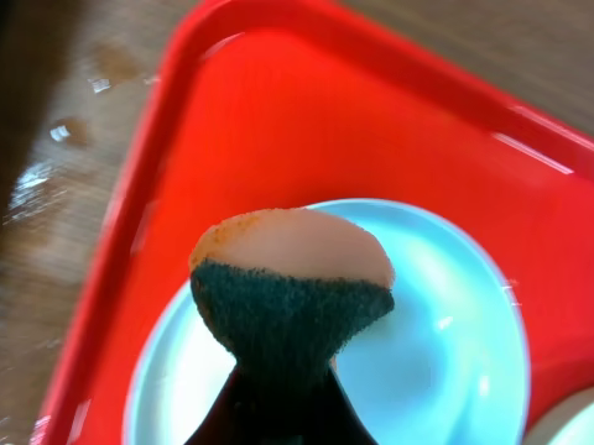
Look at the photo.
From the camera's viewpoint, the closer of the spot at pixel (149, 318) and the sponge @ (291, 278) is the sponge @ (291, 278).
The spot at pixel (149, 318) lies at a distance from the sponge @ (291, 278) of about 11.8 centimeters.
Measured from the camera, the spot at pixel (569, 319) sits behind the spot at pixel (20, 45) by 8.8 centimeters.
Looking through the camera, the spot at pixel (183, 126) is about 16.6 centimeters away.
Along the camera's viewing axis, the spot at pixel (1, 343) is 15.2 centimeters out.
